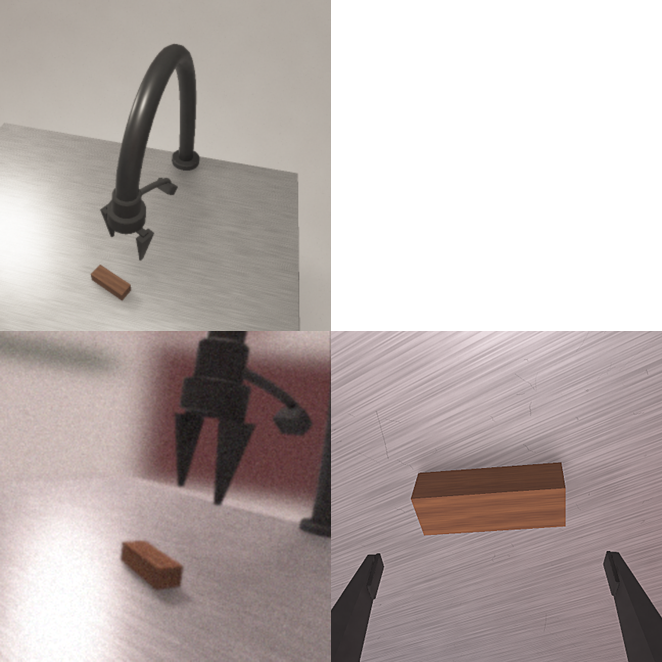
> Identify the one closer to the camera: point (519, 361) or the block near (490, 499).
point (519, 361)
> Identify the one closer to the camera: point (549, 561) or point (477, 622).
point (549, 561)
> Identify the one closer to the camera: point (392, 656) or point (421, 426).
point (421, 426)
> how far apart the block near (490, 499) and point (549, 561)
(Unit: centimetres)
10.9
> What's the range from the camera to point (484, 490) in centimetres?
23.8
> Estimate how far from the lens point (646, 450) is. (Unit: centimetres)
24.2
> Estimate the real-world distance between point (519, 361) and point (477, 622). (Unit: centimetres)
27.6
